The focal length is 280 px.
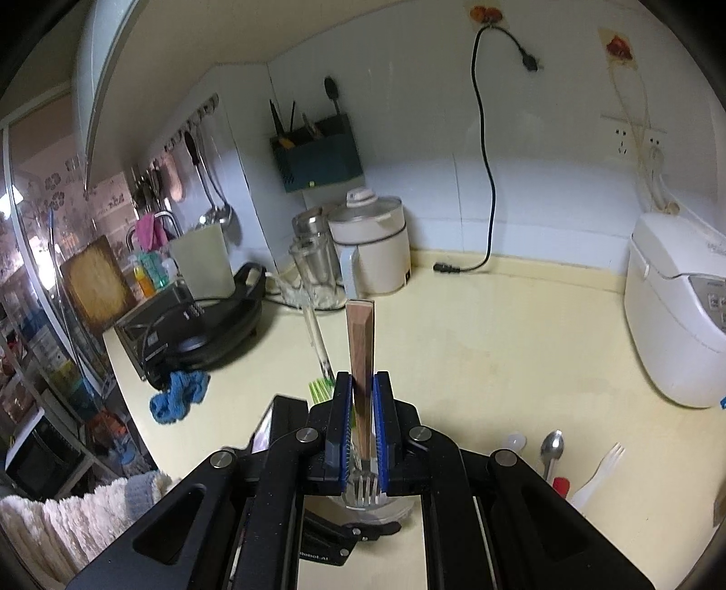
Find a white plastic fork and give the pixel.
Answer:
(599, 472)

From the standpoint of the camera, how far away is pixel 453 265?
637mm

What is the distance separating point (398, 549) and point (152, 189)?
1412 mm

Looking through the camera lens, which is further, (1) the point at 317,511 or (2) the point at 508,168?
(2) the point at 508,168

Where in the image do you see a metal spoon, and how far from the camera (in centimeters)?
[552,447], 23.2 centimeters

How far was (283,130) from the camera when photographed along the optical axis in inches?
23.21

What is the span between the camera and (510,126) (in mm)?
397

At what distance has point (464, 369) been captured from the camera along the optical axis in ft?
1.293

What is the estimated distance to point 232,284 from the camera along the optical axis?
60.6 centimetres

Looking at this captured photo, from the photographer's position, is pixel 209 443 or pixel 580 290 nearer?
pixel 209 443

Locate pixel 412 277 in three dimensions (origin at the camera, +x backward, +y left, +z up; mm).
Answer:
(-665, -129, 79)

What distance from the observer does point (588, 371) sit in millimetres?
308

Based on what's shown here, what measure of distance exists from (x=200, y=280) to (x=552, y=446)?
68.1 cm

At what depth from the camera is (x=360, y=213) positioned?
53.3 centimetres

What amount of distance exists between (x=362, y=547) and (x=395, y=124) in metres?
0.726

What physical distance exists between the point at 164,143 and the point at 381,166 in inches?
32.40

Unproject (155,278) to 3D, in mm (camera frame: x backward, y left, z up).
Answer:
(-1158, 1046, 162)

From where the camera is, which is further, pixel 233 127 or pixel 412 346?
pixel 233 127

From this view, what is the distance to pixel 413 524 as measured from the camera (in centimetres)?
22.3

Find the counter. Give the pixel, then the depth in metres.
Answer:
(499, 345), 0.413 metres
